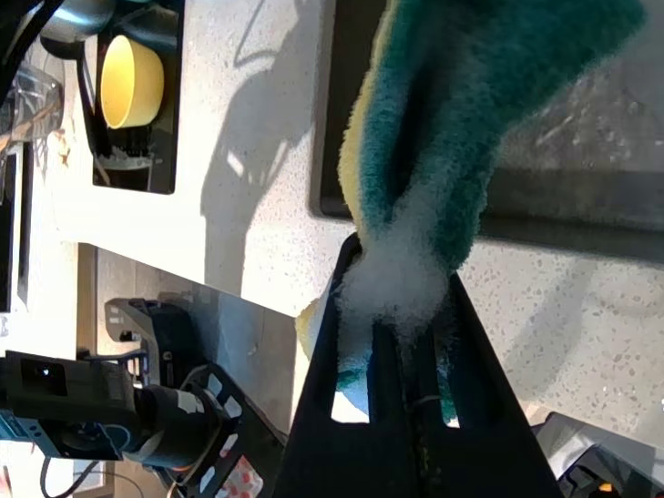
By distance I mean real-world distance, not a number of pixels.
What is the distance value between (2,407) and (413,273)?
1.719ft

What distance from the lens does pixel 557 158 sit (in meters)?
0.596

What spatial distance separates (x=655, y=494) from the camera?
888 mm

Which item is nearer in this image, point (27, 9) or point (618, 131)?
point (27, 9)

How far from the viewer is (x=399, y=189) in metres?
0.105

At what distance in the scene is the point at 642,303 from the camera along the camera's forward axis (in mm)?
336

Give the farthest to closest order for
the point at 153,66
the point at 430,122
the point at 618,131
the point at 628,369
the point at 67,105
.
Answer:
the point at 67,105, the point at 153,66, the point at 618,131, the point at 628,369, the point at 430,122

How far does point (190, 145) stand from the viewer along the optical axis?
29.83 inches

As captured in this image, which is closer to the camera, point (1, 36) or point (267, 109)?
point (1, 36)

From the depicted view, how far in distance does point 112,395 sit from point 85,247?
2.221 ft

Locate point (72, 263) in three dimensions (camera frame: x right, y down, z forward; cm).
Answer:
(-52.6, 3.0, 119.4)

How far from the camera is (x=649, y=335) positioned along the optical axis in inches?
13.09

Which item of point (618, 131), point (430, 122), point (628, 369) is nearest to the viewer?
point (430, 122)

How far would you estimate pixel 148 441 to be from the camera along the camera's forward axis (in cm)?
62.9

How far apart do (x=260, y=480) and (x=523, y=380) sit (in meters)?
0.351

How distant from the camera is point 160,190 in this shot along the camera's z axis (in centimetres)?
82.6

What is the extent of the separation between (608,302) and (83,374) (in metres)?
0.482

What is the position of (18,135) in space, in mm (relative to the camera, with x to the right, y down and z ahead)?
(-645, -233, 1220)

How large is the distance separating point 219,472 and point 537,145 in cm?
50.2

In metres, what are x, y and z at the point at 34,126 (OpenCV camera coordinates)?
(-0.604, -0.249, 1.205)

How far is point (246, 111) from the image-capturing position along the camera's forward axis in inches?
25.91

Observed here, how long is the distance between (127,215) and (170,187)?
153mm
